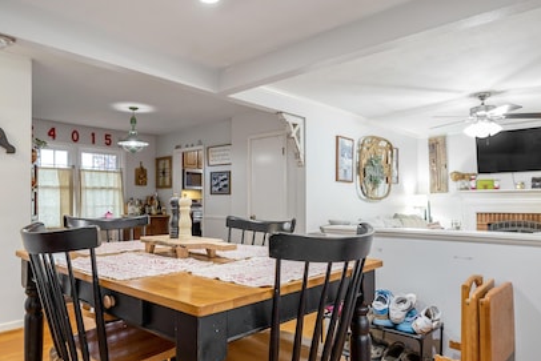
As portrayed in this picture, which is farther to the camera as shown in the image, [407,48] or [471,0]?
[407,48]

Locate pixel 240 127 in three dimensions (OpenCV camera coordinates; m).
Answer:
(-0.42, -0.72, 5.63)

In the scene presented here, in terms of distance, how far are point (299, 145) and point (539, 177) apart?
4.09m

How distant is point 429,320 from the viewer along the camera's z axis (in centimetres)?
222

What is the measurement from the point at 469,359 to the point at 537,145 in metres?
5.57

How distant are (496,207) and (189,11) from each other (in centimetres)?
588

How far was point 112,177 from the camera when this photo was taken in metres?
6.56

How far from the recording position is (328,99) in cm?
468

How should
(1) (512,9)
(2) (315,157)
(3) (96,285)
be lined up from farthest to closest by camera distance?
(2) (315,157), (1) (512,9), (3) (96,285)

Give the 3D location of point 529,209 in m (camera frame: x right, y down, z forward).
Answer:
(3.92, 0.46, 6.26)

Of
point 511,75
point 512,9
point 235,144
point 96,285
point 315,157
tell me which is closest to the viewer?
point 96,285

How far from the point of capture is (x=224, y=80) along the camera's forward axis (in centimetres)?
368

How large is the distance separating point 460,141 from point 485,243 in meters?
5.16

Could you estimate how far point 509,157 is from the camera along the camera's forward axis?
652 centimetres

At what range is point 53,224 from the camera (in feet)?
18.9

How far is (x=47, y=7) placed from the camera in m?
2.52

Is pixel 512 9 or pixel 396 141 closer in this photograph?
pixel 512 9

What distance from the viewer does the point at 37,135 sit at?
5.71m

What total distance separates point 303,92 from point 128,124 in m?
3.15

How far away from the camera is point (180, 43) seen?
10.2 ft

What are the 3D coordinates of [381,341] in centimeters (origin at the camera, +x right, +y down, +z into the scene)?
(68, 99, 244)

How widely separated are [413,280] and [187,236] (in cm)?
149
